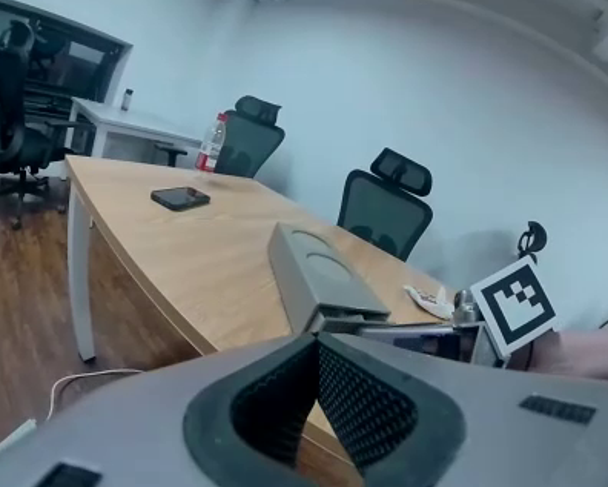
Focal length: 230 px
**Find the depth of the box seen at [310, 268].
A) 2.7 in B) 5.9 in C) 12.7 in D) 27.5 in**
C) 12.7 in

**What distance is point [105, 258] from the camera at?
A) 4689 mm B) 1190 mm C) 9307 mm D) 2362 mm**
B) 1190 mm

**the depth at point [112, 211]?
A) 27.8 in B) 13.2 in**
B) 13.2 in

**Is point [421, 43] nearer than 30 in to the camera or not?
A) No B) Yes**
A) No

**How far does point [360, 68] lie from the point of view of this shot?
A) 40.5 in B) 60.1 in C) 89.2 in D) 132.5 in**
B) 60.1 in

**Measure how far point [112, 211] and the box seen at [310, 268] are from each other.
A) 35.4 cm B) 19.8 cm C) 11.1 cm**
A) 35.4 cm

